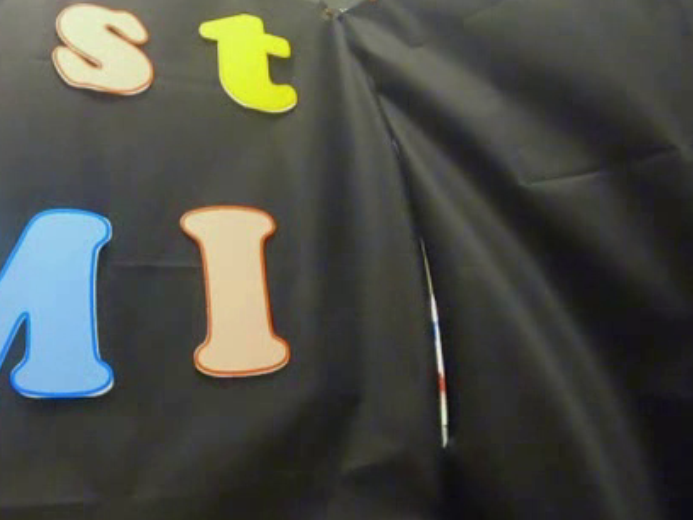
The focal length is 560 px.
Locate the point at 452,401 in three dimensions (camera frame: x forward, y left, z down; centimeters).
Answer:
(95.1, -21.0, 26.7)

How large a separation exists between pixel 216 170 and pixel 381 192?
33.3 cm

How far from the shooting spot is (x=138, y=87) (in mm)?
805

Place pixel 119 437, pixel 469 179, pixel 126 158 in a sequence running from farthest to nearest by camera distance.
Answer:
1. pixel 469 179
2. pixel 126 158
3. pixel 119 437

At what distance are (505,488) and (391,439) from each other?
23.6 cm

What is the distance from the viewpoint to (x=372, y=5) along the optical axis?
3.929 ft

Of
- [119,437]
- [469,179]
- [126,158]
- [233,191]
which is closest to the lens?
[119,437]

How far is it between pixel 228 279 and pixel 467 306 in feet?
1.443

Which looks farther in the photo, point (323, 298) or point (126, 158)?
point (323, 298)

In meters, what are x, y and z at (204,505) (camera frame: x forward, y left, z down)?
(0.681, 0.175, 0.393)

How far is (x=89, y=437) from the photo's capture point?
595mm

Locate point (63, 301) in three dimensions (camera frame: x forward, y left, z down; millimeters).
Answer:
(613, 355, 57)

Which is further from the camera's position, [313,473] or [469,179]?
[469,179]

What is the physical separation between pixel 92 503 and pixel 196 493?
153mm

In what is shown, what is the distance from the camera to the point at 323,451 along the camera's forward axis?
838mm

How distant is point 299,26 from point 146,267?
793 mm

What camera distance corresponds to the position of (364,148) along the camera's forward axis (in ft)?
3.468

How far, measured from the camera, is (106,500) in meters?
0.589

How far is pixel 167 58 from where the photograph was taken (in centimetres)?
87.3

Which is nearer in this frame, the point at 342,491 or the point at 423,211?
the point at 342,491

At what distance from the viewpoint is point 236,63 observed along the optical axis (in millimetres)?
974

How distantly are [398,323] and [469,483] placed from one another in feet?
1.126

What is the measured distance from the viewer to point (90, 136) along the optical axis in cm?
71.4
